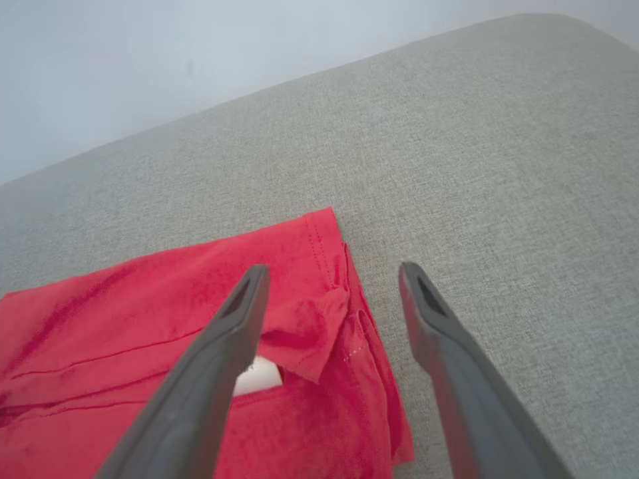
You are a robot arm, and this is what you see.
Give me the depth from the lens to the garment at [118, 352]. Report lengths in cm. around 19.7 cm
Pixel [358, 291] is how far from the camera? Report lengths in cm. around 18.2 cm
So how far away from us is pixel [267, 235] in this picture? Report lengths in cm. around 21.5 cm
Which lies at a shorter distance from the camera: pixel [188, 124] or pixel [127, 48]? pixel [188, 124]
